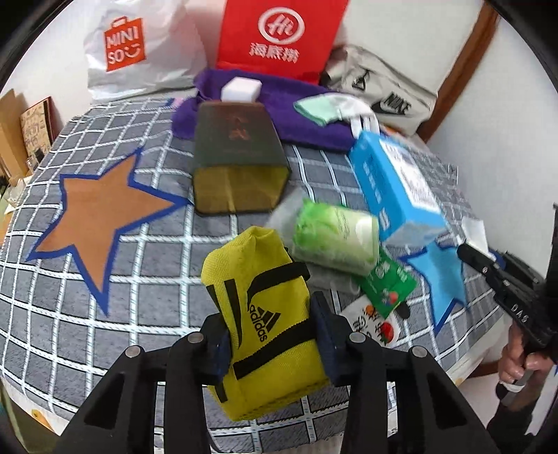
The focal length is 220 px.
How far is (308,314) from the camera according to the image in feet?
0.370

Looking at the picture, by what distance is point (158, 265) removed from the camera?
15.6cm

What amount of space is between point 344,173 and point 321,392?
26.2 centimetres

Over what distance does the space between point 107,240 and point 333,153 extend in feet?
1.023

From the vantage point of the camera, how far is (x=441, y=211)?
0.302 m

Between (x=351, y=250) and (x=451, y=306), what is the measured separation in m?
0.199

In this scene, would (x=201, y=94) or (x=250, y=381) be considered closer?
(x=250, y=381)

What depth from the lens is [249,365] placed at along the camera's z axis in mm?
92

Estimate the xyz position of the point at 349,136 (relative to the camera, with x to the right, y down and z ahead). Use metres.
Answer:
(0.106, -0.153, 0.271)

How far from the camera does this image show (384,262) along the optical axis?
0.648 feet

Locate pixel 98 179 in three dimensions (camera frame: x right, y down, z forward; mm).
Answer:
(-203, -72, 176)

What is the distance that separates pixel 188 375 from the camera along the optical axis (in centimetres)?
5.7

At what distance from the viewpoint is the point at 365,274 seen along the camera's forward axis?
177 millimetres

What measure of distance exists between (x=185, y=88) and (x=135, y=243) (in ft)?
1.133

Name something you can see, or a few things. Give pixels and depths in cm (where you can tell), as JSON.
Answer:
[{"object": "yellow bag", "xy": [264, 314], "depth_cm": 10.7}, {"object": "white bag", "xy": [139, 52]}, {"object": "orange star", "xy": [101, 219], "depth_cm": 15.8}, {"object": "green pack", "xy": [334, 237], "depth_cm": 17.2}, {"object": "dark tin", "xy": [240, 168], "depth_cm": 15.2}]

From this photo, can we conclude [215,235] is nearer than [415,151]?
Yes

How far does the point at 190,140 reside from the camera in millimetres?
237

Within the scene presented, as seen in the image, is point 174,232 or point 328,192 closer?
point 174,232
